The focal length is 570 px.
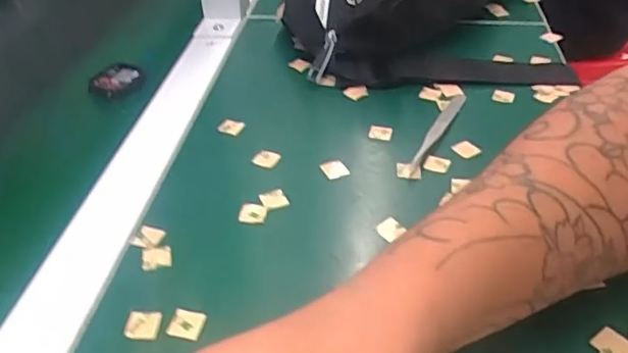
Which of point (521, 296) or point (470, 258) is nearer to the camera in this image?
point (470, 258)

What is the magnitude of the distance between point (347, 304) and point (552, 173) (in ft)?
0.396

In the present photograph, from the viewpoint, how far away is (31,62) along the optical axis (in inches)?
40.77

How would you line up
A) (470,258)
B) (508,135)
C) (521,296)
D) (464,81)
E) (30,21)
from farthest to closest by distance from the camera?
(30,21) > (464,81) > (508,135) > (521,296) > (470,258)

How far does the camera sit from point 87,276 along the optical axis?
0.646 m

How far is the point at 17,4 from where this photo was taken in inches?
40.04

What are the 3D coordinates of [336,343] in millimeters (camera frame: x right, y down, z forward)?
(7, 51, 176)

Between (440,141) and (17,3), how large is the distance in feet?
3.010

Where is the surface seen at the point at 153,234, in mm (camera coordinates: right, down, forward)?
(-95, 34, 339)

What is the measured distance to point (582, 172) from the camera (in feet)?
0.831

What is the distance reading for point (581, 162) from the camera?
0.845ft

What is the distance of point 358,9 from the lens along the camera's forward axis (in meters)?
0.486

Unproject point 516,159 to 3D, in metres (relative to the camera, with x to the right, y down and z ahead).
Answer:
(0.094, -0.008, 0.265)

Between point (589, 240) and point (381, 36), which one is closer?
point (589, 240)

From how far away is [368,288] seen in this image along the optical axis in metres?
0.200

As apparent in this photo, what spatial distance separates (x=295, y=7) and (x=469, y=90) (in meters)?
0.171

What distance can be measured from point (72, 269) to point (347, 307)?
1.766ft

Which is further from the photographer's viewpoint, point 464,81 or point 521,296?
point 464,81

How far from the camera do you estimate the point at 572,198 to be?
0.248 meters

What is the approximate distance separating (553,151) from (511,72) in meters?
0.245

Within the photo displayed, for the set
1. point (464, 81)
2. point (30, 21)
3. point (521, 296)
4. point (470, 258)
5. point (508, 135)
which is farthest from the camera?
point (30, 21)

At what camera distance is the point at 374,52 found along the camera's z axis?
47.1 centimetres

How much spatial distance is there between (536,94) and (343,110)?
0.156 meters
